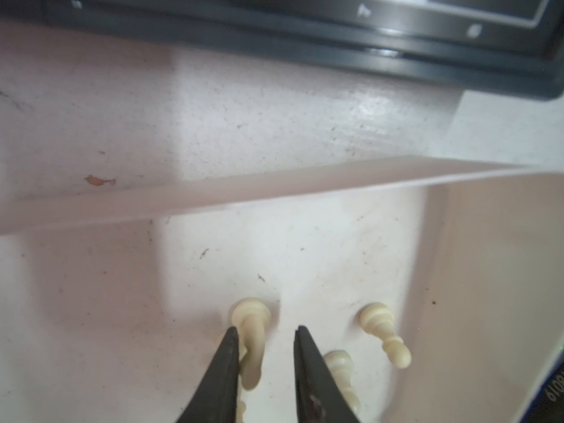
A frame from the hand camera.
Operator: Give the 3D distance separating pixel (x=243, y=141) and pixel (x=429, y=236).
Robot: Around 8.5 cm
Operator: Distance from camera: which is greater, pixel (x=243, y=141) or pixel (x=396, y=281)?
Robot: Pixel (x=396, y=281)
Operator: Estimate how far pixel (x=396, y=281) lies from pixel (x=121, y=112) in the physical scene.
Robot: Around 12.7 cm
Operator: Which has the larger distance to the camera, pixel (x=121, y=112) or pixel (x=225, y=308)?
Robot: Pixel (x=225, y=308)
